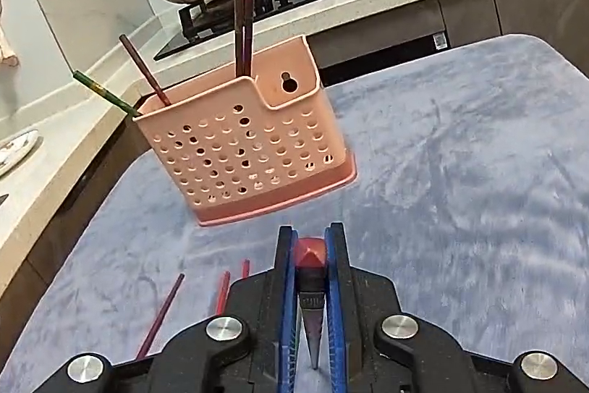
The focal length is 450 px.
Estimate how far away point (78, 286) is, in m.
0.453
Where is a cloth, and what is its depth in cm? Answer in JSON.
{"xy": [521, 217], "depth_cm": 31.5}
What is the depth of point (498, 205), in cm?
33.7
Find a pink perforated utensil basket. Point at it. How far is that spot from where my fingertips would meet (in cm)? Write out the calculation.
Where the fingertips would meet: pixel (317, 253), depth ≈ 12.9 cm
Pink perforated utensil basket: pixel (256, 145), depth ≈ 42.6 cm
Forward = object depth - fingertip depth = 42.6 - 12.9 = 29.7 cm
Right of the fingertips ≈ -5.6 cm
Down from the fingertips ≈ -2.2 cm
Total distance = √(forward² + right² + down²) = √(29.7² + (-5.6)² + (-2.2)²) = 30.3 cm
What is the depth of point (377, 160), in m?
0.461
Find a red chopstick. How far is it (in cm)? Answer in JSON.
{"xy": [167, 302], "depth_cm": 38.5}
